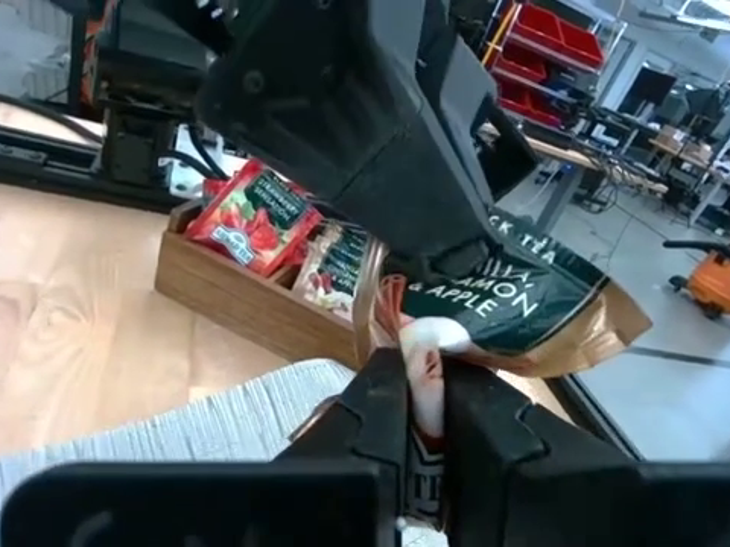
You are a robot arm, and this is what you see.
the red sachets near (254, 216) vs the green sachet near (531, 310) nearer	the green sachet
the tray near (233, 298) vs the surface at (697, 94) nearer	the tray near (233, 298)
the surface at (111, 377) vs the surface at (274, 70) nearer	the surface at (274, 70)
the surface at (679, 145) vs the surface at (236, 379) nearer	the surface at (236, 379)
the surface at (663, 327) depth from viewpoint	291 centimetres
